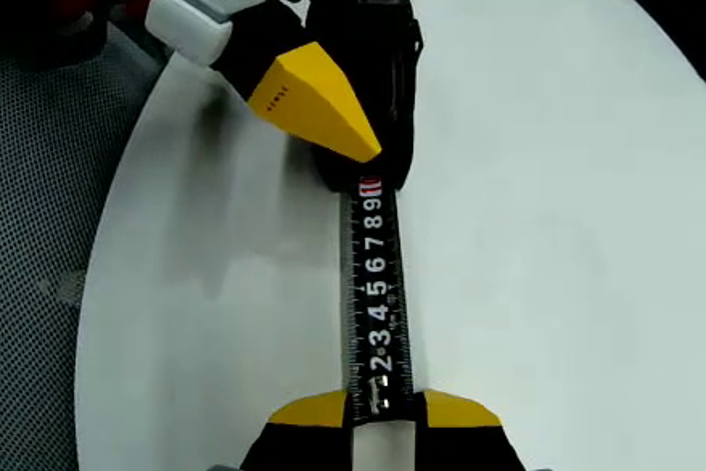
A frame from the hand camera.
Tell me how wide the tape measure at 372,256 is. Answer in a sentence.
It's about 0.022 m across.
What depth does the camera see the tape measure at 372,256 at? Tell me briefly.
Somewhere near 0.128 m.
